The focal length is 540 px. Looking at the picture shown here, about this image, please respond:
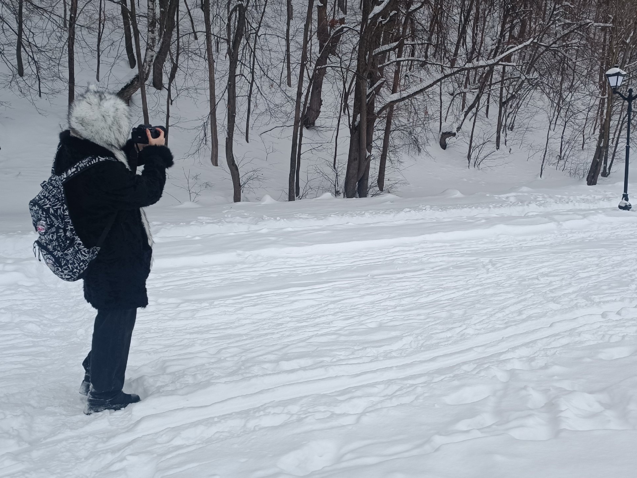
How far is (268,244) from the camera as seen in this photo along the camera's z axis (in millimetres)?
8182

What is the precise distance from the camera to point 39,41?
24.5 metres

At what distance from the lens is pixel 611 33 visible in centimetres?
1872

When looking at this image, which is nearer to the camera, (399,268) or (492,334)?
(492,334)

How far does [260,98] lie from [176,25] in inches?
330

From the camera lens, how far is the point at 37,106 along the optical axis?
19353 millimetres

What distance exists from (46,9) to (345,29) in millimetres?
9441

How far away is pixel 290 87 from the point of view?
25.7 meters

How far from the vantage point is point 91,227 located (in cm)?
331

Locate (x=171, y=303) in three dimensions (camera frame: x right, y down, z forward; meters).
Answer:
(-1.61, 0.71, 5.95)

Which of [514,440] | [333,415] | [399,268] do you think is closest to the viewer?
[514,440]

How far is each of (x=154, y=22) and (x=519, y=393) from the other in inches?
630

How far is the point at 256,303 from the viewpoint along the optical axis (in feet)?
19.6

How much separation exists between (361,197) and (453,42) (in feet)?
17.9

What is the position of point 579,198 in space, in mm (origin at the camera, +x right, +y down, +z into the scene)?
(6593, -1018, 13349)

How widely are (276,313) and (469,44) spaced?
25.9m

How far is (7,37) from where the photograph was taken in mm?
21852

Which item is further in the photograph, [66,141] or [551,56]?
[551,56]

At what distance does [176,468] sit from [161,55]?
21.5 m

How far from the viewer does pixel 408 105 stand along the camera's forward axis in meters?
17.3

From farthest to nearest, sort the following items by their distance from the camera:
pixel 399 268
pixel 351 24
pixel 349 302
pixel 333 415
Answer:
pixel 351 24, pixel 399 268, pixel 349 302, pixel 333 415

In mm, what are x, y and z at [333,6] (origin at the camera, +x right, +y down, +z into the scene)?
(494, -7674, 17728)

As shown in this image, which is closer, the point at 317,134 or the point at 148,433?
the point at 148,433
